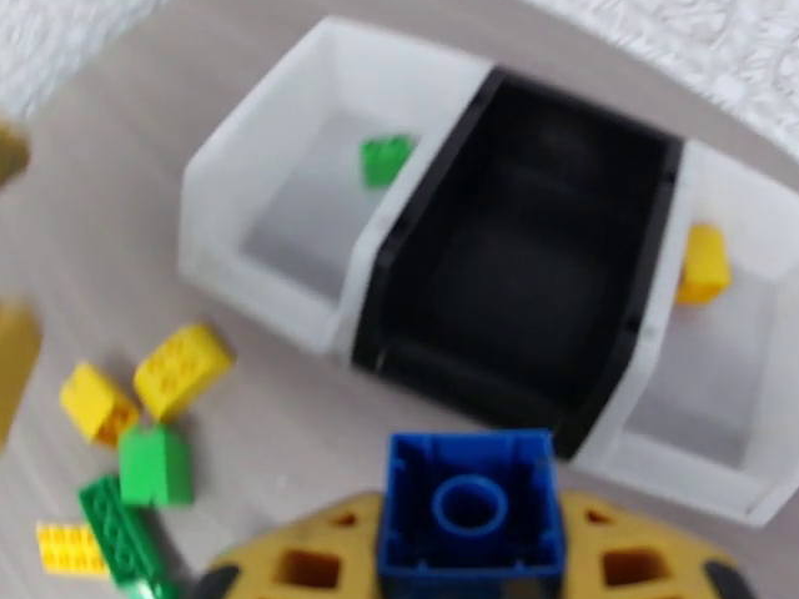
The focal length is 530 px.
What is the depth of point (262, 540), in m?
0.068
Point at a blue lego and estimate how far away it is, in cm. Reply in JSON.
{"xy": [472, 532], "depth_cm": 8.0}
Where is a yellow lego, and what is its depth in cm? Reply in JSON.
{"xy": [191, 358], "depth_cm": 25.7}
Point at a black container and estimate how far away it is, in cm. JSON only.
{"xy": [511, 280], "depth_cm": 31.3}
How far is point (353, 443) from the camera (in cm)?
26.3
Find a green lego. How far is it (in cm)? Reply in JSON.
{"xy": [154, 456], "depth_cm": 21.8}
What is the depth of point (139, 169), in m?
0.339
